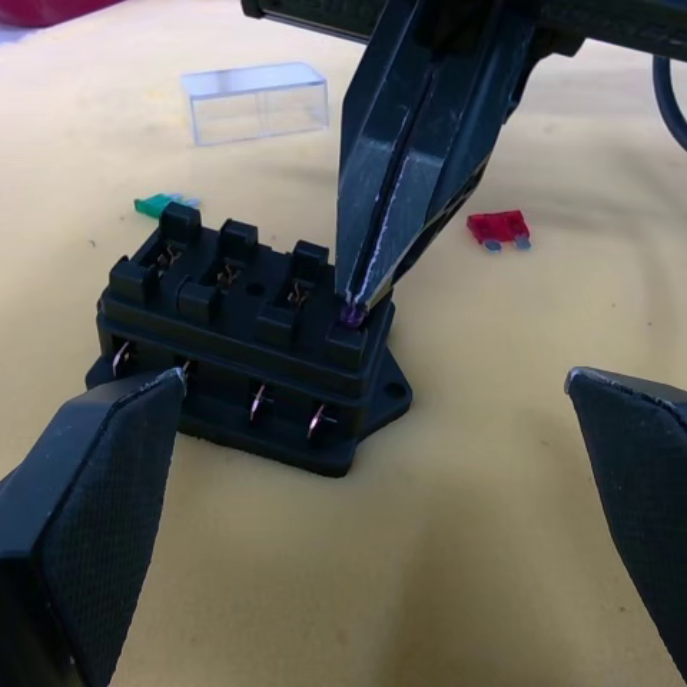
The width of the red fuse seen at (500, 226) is 2.1 centimeters.
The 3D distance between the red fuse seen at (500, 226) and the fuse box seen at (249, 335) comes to 11.9 centimeters.
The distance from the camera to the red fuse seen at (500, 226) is 20.3 centimeters.
